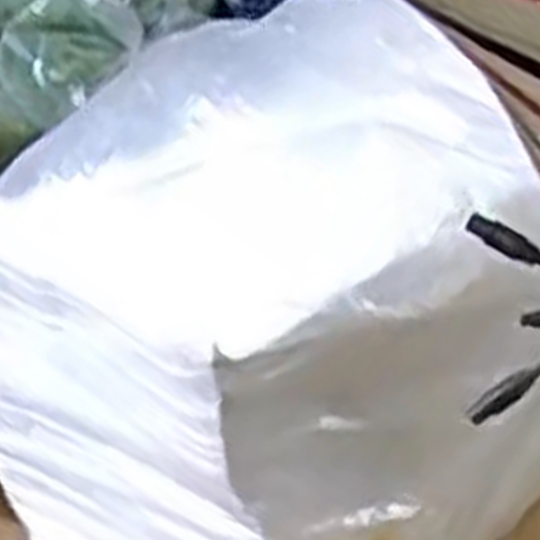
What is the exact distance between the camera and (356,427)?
886 mm

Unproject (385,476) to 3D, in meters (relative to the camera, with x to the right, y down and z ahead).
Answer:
(0.079, 0.140, 0.902)

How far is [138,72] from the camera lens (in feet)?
3.420

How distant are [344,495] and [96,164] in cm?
31.0

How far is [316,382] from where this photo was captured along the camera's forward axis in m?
0.870

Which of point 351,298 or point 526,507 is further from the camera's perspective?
point 526,507

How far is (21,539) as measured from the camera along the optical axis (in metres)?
1.007

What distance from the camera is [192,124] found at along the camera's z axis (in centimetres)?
99.5

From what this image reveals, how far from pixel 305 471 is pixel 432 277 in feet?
0.499

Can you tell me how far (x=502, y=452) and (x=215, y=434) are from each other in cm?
27.0

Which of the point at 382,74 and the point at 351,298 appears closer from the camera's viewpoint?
the point at 351,298

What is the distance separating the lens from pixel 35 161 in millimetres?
1016

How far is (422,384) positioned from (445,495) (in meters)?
0.085

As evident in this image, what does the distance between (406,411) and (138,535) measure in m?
0.205

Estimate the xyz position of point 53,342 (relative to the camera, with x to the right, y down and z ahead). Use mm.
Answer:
(-148, 50, 924)

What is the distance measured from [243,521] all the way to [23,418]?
0.628 feet

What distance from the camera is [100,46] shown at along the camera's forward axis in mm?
1650

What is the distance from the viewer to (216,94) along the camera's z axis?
100.6 centimetres

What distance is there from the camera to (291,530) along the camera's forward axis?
85.6cm

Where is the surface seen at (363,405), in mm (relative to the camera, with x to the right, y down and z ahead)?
(62, 90, 893)
